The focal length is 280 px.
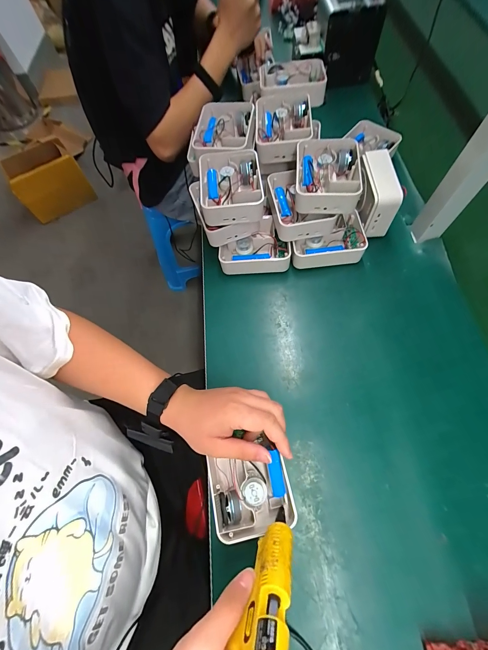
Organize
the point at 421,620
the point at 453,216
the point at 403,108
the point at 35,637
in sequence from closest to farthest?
the point at 35,637 < the point at 421,620 < the point at 453,216 < the point at 403,108

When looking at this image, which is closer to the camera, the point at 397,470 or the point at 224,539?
the point at 224,539

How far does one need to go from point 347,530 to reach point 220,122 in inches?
26.86

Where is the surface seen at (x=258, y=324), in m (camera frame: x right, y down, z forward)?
(0.026, -0.002, 0.488)

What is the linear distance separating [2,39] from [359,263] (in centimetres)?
201.1

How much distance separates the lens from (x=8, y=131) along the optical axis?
1.677 meters

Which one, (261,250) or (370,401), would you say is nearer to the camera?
(370,401)

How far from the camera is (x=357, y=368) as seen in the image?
1.485ft

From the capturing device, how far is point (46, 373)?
0.366 meters

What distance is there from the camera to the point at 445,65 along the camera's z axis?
2.226 feet

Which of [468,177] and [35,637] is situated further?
[468,177]

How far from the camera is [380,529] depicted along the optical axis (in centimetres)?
36.0

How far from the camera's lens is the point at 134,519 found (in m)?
0.380

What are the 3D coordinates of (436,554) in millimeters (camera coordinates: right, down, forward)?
(238, 284, 343)

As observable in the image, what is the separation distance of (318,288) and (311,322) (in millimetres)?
68

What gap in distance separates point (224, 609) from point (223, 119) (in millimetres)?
696

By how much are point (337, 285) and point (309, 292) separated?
52 mm

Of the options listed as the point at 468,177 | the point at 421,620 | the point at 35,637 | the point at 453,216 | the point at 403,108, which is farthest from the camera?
the point at 403,108

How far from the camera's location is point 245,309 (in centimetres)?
50.7

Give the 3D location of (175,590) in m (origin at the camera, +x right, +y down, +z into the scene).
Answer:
(-0.111, 0.435, 0.454)

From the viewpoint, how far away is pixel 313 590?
336 mm

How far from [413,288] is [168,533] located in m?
0.620

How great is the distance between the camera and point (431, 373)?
1.397 ft
